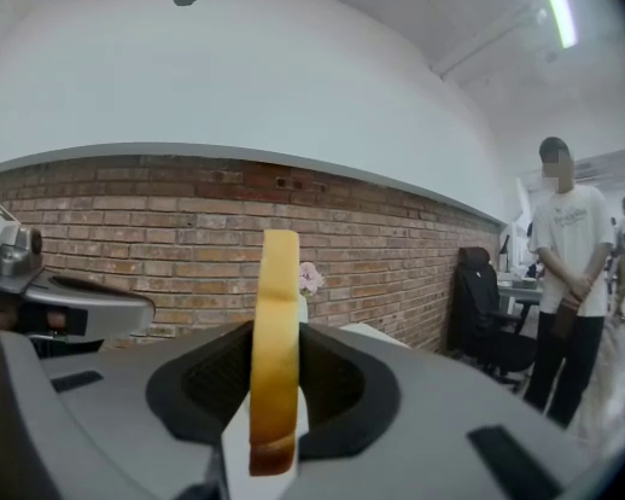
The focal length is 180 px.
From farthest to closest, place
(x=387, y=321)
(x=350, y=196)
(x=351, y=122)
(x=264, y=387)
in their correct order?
(x=387, y=321), (x=350, y=196), (x=351, y=122), (x=264, y=387)

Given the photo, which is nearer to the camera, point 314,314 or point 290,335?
point 290,335

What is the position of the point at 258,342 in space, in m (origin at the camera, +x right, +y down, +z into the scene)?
(-0.026, 0.048, 0.086)

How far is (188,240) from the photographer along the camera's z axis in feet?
1.759

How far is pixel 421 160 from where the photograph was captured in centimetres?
85.9

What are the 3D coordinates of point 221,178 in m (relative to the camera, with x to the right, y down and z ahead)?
(-0.325, -0.259, 0.572)

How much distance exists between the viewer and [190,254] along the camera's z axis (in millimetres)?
539

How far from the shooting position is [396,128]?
2.558 ft

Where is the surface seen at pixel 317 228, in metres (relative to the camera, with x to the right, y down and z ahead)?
(0.023, -0.086, 0.747)

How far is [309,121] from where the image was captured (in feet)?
1.878

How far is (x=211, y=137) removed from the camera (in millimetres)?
432

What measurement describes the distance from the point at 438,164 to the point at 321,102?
0.803 m

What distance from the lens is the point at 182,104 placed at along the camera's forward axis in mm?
379

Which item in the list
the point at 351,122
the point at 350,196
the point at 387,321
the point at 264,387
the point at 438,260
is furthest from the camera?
the point at 438,260

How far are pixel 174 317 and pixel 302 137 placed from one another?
2.565 ft

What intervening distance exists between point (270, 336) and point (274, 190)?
25.45 inches

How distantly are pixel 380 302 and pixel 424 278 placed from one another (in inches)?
15.52

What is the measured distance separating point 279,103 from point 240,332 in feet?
2.334

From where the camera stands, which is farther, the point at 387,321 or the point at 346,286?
the point at 387,321

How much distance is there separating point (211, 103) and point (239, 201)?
352mm

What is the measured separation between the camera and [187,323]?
1.767 feet

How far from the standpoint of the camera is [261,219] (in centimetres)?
64.6

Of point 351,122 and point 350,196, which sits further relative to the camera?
point 350,196
